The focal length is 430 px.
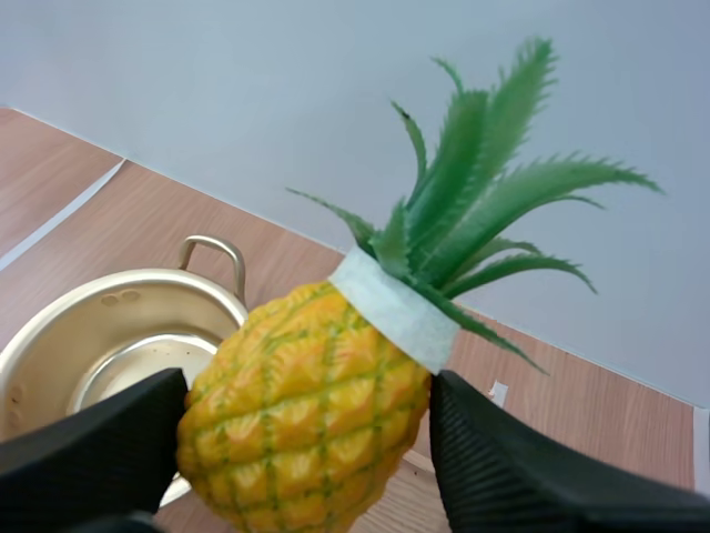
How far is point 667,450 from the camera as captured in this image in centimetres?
34.3

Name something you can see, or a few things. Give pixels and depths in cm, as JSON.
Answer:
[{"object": "pot", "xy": [67, 343], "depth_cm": 30.4}, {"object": "pineapple", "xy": [310, 400], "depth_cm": 9.0}]

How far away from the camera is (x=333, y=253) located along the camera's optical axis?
430 mm

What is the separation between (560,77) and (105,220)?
0.42 meters

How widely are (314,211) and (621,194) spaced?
249 mm

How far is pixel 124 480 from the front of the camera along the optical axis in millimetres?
84

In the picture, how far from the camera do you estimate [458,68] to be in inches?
9.46

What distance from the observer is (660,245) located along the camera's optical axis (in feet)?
0.88

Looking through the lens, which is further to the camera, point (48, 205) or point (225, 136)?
point (48, 205)

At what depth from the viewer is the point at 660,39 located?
190mm

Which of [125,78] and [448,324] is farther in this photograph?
[125,78]

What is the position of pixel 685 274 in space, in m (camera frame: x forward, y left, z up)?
(0.275, -0.212, -0.003)

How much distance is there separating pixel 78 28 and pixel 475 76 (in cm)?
33.3

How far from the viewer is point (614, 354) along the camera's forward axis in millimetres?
365

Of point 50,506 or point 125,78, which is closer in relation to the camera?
point 50,506

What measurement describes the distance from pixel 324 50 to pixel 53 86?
0.34 metres

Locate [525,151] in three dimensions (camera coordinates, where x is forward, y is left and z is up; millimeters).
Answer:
(261, -102, 73)

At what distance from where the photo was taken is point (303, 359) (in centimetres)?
9.2
